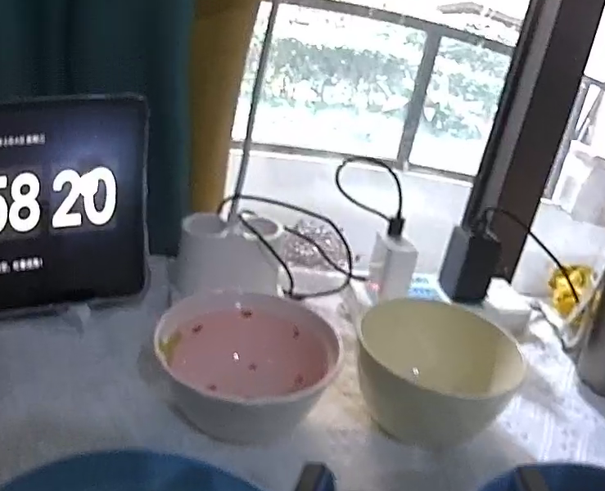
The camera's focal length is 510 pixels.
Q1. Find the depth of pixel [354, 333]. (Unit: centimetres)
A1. about 43.4 cm

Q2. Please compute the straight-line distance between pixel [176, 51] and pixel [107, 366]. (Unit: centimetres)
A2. about 25.3 cm

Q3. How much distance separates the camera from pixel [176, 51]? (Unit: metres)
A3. about 0.394 m

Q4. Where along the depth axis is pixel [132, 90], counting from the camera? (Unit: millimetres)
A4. about 415 mm

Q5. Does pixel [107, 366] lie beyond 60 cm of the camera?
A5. no

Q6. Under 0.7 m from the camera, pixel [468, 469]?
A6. yes

